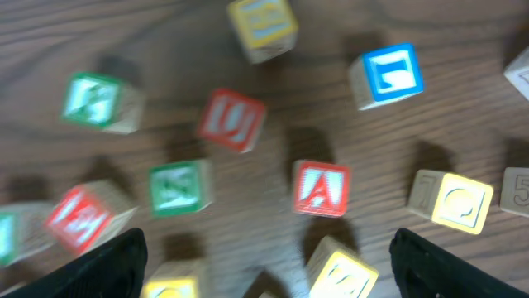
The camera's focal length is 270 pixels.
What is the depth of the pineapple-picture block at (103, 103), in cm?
16.6
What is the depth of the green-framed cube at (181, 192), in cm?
15.7
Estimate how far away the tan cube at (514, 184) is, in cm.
17.4
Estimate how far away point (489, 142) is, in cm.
18.5
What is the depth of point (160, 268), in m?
0.173
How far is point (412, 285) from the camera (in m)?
0.079
